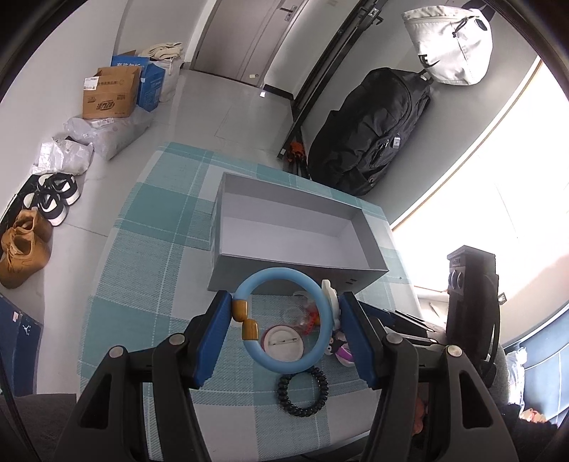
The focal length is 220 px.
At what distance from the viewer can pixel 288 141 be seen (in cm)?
113.2

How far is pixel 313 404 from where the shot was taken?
0.16 meters

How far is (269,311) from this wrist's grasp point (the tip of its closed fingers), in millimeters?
85

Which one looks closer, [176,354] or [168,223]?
[176,354]

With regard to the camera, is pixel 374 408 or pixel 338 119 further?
pixel 338 119

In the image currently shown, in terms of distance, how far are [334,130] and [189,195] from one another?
504 millimetres

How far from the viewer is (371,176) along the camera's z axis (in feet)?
1.76

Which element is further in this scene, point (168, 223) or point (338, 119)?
point (338, 119)

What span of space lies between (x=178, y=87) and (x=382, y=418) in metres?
2.05

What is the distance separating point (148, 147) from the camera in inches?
32.54

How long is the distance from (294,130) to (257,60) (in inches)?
57.79

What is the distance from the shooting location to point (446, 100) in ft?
1.19

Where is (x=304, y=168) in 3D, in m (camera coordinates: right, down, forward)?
(0.113, -0.398, 1.126)

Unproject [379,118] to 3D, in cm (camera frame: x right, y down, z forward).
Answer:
(23.3, -30.2, 43.5)

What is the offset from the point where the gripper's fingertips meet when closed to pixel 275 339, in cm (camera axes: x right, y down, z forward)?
(-0.7, 5.5, 5.9)

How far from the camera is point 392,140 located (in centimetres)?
47.1

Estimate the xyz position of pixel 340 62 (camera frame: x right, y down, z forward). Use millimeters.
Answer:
(262, -836, 733)

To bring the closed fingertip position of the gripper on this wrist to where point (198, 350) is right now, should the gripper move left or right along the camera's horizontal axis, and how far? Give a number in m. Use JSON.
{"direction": "left", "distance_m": 0.032}

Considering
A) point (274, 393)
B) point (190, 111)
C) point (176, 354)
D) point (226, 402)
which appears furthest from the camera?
point (190, 111)

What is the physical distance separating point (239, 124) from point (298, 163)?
52.5cm

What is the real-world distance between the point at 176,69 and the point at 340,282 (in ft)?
5.21

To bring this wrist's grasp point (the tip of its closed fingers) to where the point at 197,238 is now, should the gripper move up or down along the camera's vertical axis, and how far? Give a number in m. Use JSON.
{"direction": "up", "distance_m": 0.038}

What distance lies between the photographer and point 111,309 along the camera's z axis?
136 millimetres

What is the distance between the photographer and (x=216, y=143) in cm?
105.8

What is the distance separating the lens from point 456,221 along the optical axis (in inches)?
19.54

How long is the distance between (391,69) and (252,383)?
28.48 inches

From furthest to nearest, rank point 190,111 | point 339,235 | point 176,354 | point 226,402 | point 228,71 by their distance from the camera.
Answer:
point 228,71
point 190,111
point 339,235
point 226,402
point 176,354
